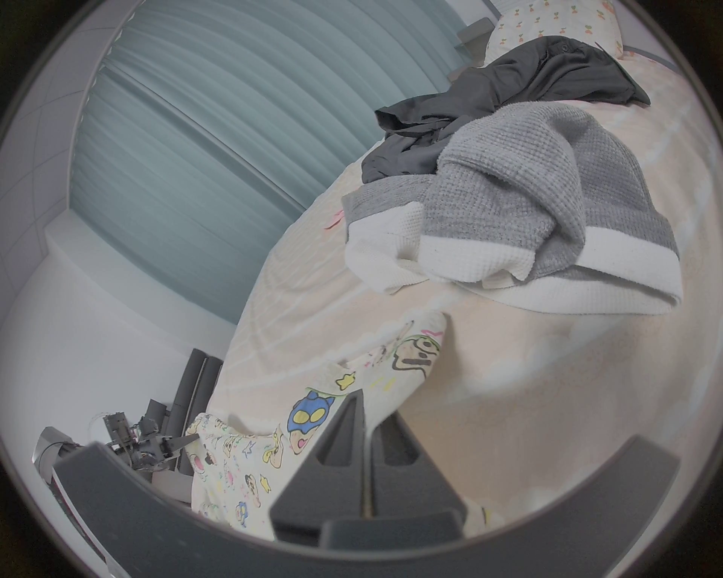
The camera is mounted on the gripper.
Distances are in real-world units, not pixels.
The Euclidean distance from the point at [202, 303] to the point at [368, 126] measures 227.5 cm.
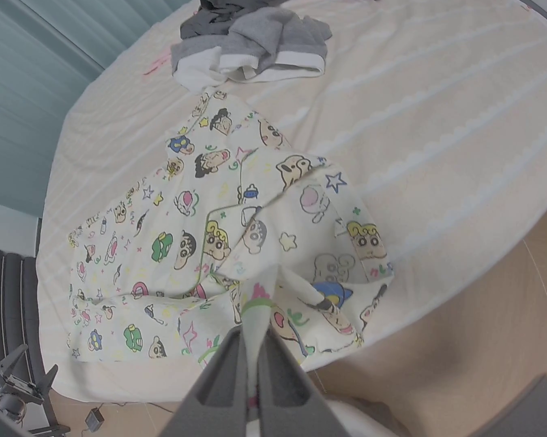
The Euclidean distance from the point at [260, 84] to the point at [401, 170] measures 26.6 cm.
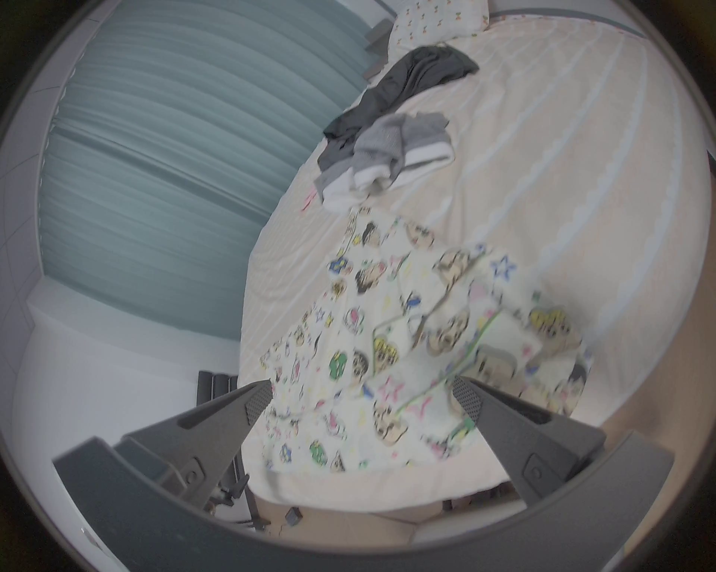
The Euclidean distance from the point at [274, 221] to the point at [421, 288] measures 111.1 cm.
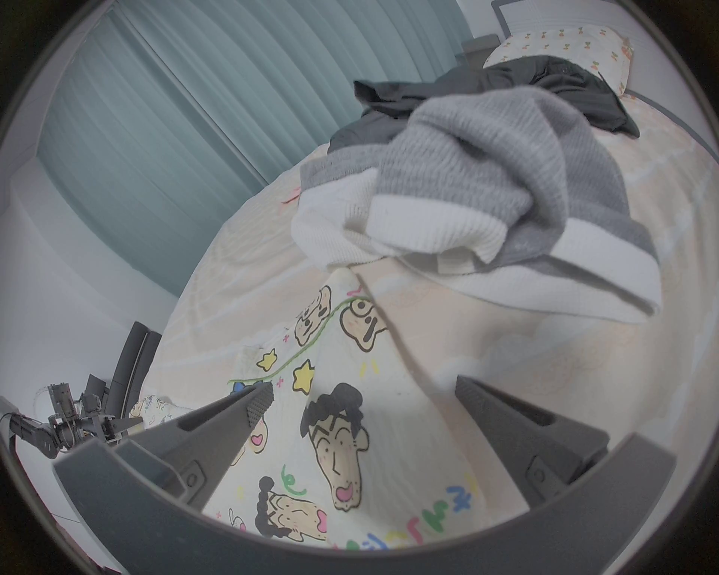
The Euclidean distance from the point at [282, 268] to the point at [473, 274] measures 21.9 cm.
